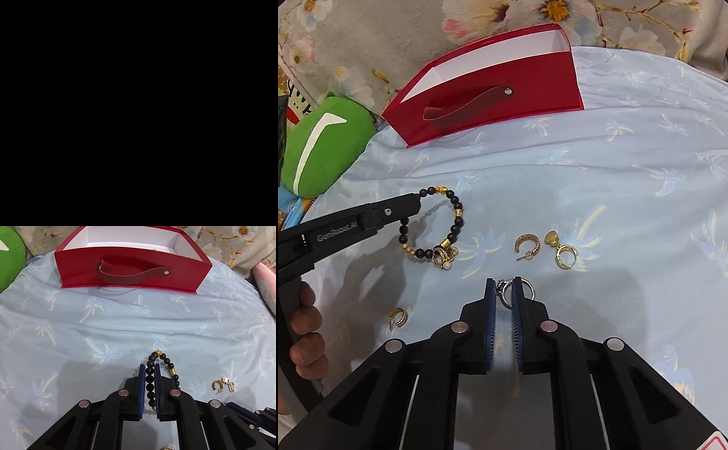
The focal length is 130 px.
Q: When you look at this photo, can you tell me which of the two, the spot at (162, 369) or the light blue palm-print bedspread located at (107, 328), is positioned farther away from the camera that took it?
A: The light blue palm-print bedspread located at (107, 328)
Q: Check: the spot at (194, 352) nearer than 300 millimetres to camera? Write 1 for yes and 0 for no.
A: 1
Q: Does the spot at (170, 361) fall at a range of less than 100 millimetres from the camera? Write 1 for yes and 0 for no.
A: 0
Q: So how far away from us is the spot at (186, 387) in this picture? No need to be exact.
A: 146 millimetres
